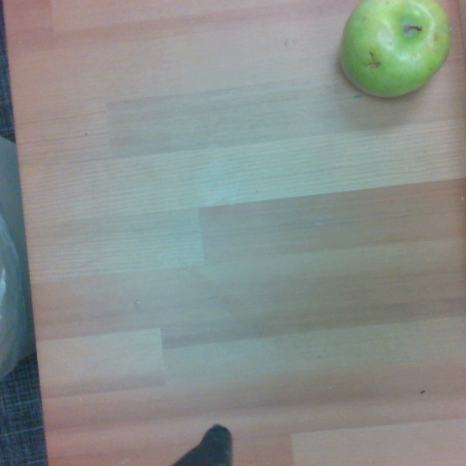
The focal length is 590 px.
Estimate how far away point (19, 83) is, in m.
0.478
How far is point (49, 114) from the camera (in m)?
0.475
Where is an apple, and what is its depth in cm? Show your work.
Pixel: (395, 46)
Edges: (341, 49), (449, 49)
Size in pixels = 449 − 341 = 108 px
Real size ≈ 7.6 cm
Distance = focal length × real size / size in pixels = 590 × 7.6 / 108 = 41.5 cm
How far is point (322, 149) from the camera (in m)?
0.465
